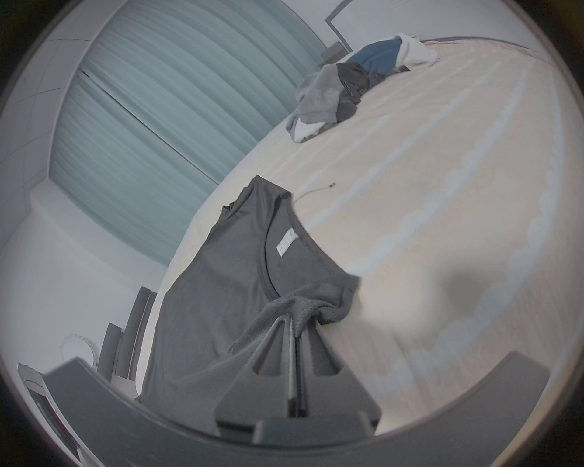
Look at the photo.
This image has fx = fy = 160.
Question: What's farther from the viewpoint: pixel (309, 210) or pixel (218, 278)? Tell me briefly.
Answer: Checking pixel (309, 210) against pixel (218, 278), the farther from the camera turns out to be pixel (218, 278).

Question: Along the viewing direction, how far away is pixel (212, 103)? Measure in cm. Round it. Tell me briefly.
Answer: In this image, the depth of pixel (212, 103) is roughly 104cm.

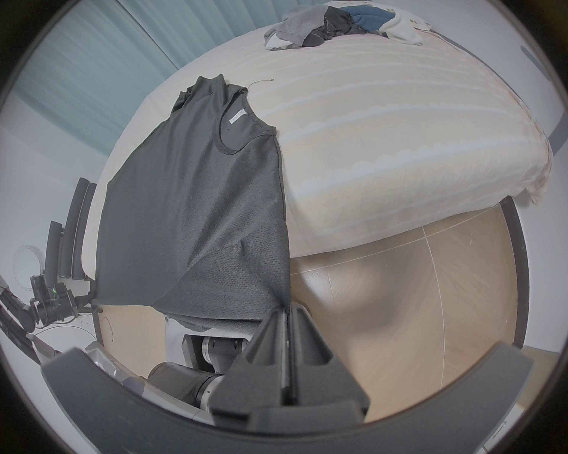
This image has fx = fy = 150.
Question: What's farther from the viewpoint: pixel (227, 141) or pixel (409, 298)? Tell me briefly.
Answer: Checking pixel (227, 141) against pixel (409, 298), the farther from the camera turns out to be pixel (409, 298).

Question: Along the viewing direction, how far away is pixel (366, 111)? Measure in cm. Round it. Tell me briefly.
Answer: In this image, the depth of pixel (366, 111) is roughly 16cm.

